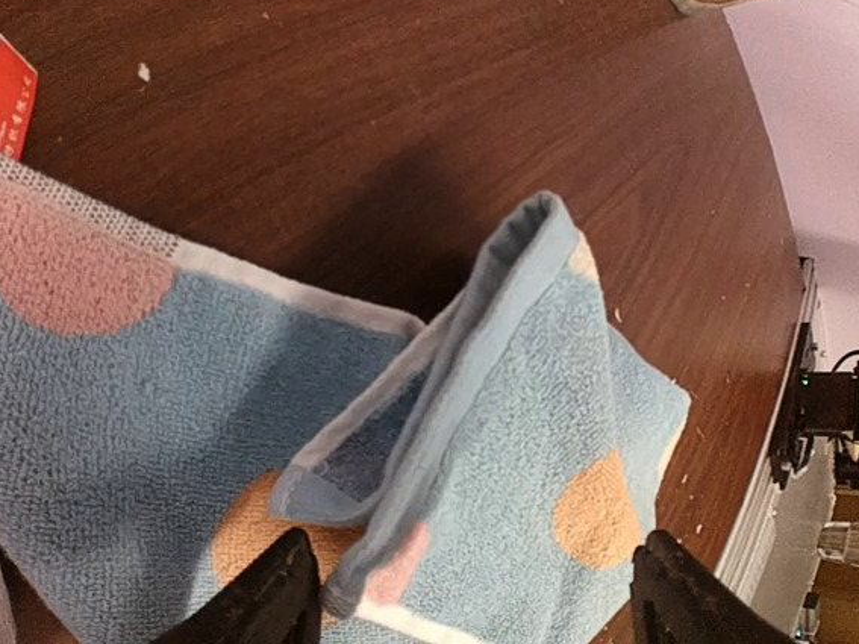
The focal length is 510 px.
Operator: how far ahead of the gripper tips is the blue towel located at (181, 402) along its axis
I need it in cm.
Robot: 1.4
Operator: What is the lateral distance, with direction, from the gripper tips to the blue towel? I need it in cm. Use signs: + is right.
Robot: -6.3
Operator: Teleop check: in the wrist view, should I jog up or down to line up with the blue towel, and how far? I need it in cm. Count up as positive.
Robot: +2.7
